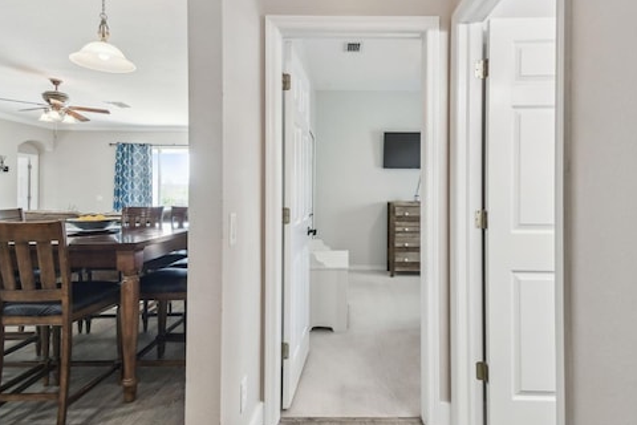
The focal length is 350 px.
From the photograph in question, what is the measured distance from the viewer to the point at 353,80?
4.65 m

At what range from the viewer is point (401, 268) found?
4.84 m

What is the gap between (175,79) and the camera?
15.5 ft

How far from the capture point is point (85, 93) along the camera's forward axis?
18.1ft

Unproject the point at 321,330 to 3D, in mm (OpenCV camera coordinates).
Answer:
(44, 1002, 3101)

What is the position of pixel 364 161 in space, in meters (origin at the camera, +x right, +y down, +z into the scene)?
(0.71, -0.78, 5.20)

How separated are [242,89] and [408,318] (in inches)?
106

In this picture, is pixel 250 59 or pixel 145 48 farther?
pixel 145 48

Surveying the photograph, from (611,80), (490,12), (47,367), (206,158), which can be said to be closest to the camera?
(611,80)

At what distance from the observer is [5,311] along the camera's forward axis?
1.87 metres

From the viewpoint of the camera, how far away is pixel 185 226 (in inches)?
128

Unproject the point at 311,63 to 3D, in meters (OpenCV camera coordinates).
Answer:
(-0.07, -1.75, 4.00)

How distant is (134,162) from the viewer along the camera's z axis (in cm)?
805

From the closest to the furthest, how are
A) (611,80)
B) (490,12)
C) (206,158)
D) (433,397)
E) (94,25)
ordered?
(611,80), (206,158), (490,12), (433,397), (94,25)

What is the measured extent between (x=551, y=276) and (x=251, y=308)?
137 cm

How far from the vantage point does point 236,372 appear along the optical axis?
143cm

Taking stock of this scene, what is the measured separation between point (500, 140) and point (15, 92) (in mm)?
6669

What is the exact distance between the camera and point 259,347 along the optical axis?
1783 millimetres

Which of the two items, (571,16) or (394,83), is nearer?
(571,16)

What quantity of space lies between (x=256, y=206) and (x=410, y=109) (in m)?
4.09

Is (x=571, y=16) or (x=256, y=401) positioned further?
(x=256, y=401)

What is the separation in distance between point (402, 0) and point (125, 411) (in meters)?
2.59

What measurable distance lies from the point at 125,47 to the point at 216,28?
3.22m
